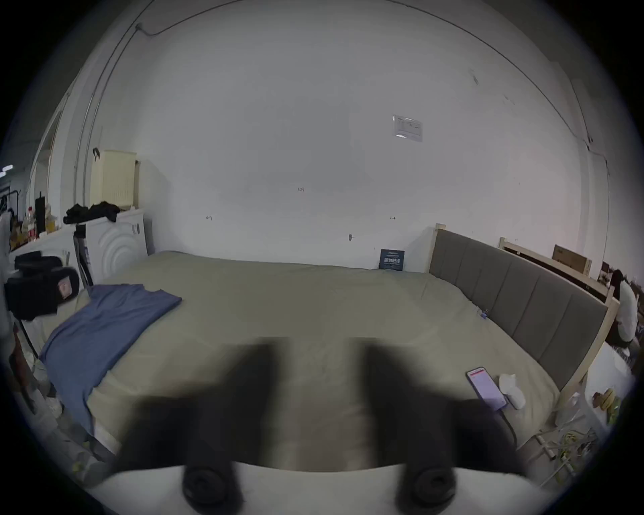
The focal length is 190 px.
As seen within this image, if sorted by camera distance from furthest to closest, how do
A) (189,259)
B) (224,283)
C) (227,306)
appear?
(189,259) → (224,283) → (227,306)

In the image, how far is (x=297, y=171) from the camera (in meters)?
1.093

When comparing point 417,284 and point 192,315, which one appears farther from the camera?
point 417,284

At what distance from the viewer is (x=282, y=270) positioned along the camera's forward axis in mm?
1046

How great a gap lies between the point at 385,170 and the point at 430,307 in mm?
863

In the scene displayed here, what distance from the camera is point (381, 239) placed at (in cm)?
122.2

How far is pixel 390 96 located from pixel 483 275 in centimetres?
123.6

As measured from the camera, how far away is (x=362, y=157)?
3.512 ft

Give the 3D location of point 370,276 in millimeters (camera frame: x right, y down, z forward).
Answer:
(272, 104, 1050)

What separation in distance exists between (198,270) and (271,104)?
1122 mm

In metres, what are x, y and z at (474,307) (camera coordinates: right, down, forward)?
(0.674, 0.221, 0.648)

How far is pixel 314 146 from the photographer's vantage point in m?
1.049

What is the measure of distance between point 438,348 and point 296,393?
0.449m

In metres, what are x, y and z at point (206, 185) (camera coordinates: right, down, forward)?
(-0.793, -0.500, 1.095)

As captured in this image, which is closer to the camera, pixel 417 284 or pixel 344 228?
pixel 417 284

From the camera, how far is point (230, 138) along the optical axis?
3.317 ft

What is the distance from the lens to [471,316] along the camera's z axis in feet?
1.983

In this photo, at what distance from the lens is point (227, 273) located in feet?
3.040

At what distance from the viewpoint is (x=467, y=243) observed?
80.5 centimetres

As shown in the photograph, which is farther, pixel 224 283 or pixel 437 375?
pixel 224 283

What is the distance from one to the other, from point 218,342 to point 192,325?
13.1 cm

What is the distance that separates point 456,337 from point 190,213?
65.34 inches

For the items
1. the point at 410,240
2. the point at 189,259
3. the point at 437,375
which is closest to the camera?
the point at 437,375
